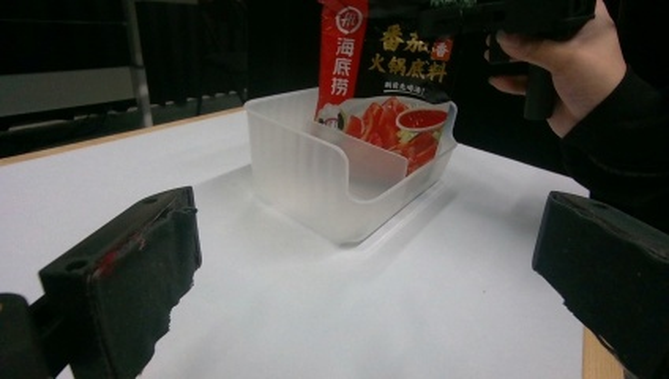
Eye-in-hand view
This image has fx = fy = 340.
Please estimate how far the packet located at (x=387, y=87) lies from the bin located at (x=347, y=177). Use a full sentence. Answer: A straight line from the packet located at (x=387, y=87) to the bin located at (x=347, y=177) would be 5.8 in long.
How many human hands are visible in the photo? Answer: There is one human hand visible.
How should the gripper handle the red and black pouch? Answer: Pinch it gently near its top edge and lift it straight up, so the pouch isn't punctured or squeezed open.
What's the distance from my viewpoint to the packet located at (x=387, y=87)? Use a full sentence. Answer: Measured from the camera, the packet located at (x=387, y=87) is 13.9 in away.
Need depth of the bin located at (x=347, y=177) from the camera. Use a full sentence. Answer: The bin located at (x=347, y=177) is at a depth of 10.0 in.
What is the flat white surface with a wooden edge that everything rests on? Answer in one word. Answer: Table
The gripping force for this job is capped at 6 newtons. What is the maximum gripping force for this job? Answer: The maximum gripping force is 6 newtons.
